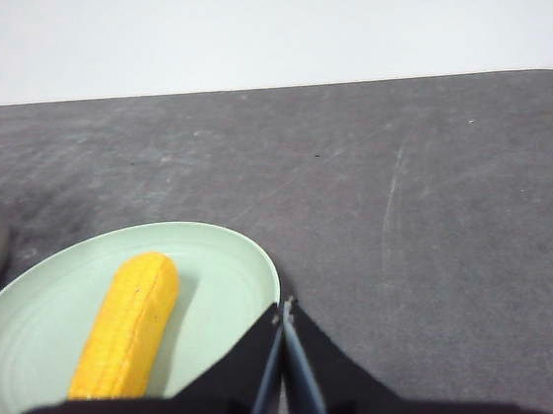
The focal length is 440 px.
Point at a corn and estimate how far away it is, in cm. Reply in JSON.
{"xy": [116, 359], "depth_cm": 23.5}
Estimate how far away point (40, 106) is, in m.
0.807
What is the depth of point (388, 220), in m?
0.387
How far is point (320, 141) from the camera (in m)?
0.547
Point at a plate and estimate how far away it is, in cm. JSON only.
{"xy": [23, 344], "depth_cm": 29.7}
